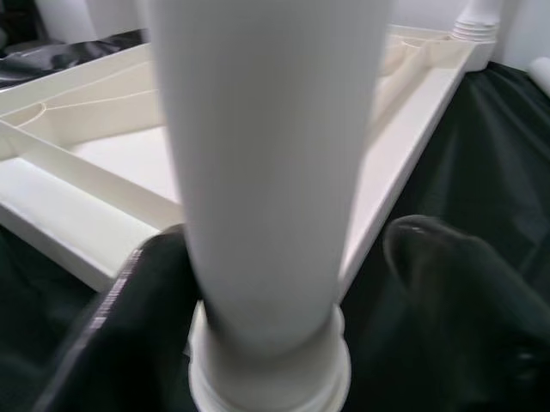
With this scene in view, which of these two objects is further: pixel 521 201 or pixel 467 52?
pixel 467 52

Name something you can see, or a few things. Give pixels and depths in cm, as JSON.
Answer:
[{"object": "close table leg", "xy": [265, 172], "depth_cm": 5.5}]

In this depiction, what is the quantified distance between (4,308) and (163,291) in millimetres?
127

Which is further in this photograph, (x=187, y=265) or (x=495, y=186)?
(x=495, y=186)

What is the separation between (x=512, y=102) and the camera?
0.354 m

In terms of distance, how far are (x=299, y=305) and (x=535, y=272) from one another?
0.167 meters

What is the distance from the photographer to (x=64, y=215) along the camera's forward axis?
0.591 ft

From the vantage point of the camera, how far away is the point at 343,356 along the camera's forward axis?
9.3 centimetres

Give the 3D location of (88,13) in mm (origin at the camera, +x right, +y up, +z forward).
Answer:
(-293, 292, 544)

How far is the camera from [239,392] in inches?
3.29

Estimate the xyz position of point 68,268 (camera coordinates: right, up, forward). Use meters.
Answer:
(-0.099, -0.033, 0.166)

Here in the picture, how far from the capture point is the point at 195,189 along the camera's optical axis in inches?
2.39

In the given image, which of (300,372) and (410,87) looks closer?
(300,372)

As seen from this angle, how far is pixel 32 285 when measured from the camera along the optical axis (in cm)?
15.9

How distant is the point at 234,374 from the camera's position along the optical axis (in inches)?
3.23

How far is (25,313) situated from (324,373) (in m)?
0.133

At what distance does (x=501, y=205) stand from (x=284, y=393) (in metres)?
0.201

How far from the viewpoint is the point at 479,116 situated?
323mm
